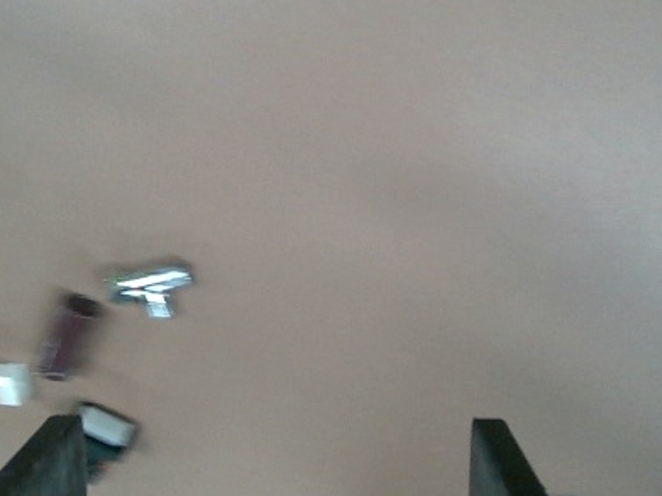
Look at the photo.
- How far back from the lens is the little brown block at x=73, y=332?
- It's 48.5 cm away.
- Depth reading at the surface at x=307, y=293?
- It's roughly 50.1 cm from the lens.
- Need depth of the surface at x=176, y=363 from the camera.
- 51.7 cm.
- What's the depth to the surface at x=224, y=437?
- 53.7 cm, roughly.
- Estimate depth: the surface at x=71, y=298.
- 49.0 cm.
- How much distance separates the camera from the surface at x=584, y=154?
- It's roughly 47.2 cm from the lens.
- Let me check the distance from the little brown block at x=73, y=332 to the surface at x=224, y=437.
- Around 14.7 cm, point to point.
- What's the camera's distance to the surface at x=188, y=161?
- Roughly 47.0 cm from the viewpoint.
